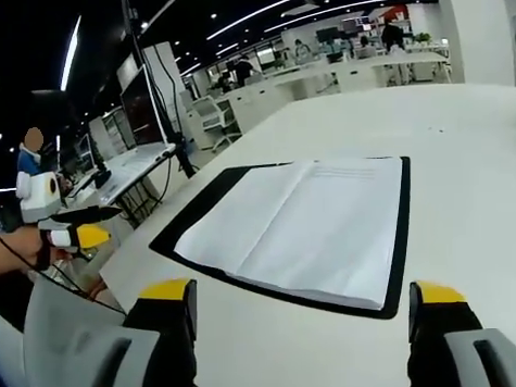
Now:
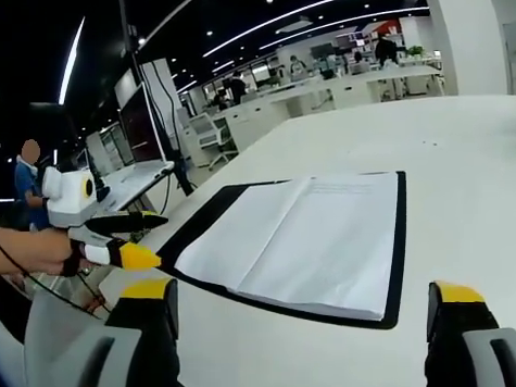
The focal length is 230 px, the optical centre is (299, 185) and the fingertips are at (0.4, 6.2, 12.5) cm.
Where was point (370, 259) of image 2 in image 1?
[372, 246]
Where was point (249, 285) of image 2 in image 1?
[248, 269]
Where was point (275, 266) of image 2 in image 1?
[275, 251]
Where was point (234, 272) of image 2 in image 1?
[233, 256]
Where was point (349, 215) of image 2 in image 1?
[351, 200]
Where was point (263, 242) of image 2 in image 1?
[263, 226]
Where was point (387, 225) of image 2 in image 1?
[389, 212]
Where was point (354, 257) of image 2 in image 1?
[356, 244]
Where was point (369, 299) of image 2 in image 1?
[370, 288]
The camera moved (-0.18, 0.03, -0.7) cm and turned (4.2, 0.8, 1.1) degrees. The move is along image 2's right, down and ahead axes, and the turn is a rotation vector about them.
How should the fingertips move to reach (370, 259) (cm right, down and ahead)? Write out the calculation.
Match in image 1: (372, 246)
Lens distortion: small
With the camera's turn undone = (372, 246) rotated by (-4.2, -0.8, -1.1) degrees = (371, 263)
Parallax in y = 263 - 259 = 4 px, too small to triangulate
Estimated depth: about 25.9 cm
Right of the camera: about 8.7 cm
Down from the camera: about 8.9 cm
Offset = (right, down, depth) - fingertips = (8.7, 8.9, 25.9) - (0.4, 6.2, 12.5) = (8.3, 2.7, 13.4) cm
Between the fingers? no
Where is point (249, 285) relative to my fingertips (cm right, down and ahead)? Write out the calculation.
Match in image 1: (248, 269)
Lens distortion: small
With the camera's turn undone = (248, 269) rotated by (-4.2, -0.8, -1.1) degrees = (245, 290)
Parallax in y = 290 - 285 = 5 px, too small to triangulate
Estimated depth: about 28.1 cm
Right of the camera: about -6.6 cm
Down from the camera: about 13.3 cm
Offset = (right, down, depth) - fingertips = (-6.6, 13.3, 28.1) - (0.4, 6.2, 12.5) = (-7.0, 7.1, 15.6) cm
Between the fingers? no
